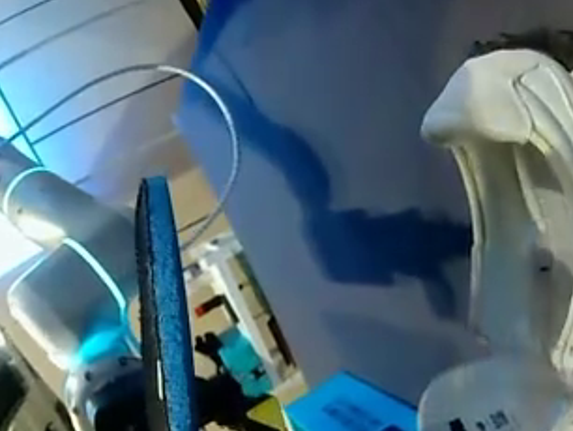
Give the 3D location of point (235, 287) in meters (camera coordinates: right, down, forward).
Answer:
(-0.235, 0.331, 1.788)

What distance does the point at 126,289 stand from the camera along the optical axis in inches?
15.08

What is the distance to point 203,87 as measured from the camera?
69.3 cm

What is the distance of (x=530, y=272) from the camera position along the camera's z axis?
0.21 m

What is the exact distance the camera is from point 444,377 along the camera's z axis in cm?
18.3

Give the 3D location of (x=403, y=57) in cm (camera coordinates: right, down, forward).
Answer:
(9.9, -12.8, 29.3)

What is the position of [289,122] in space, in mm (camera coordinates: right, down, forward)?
(7, -119, 504)

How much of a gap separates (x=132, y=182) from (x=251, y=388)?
4.062 ft

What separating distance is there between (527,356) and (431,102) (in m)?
0.19

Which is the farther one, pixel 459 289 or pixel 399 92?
pixel 459 289

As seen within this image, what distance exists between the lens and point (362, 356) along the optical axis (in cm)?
62.0

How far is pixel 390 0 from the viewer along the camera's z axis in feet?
0.89

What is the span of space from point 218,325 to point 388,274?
190.5 centimetres

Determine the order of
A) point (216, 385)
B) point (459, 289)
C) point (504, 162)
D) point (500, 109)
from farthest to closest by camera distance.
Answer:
point (459, 289), point (216, 385), point (504, 162), point (500, 109)

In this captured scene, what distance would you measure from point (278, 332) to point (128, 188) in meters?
1.10

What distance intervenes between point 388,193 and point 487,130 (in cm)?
26.2

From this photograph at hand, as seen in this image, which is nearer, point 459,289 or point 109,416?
point 109,416

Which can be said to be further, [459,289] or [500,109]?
[459,289]

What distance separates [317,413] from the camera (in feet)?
2.01

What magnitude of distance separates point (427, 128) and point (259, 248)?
72.7 centimetres

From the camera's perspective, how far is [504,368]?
0.19 meters

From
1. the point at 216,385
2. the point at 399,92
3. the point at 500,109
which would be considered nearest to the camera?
the point at 500,109

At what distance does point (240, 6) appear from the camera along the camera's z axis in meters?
0.45
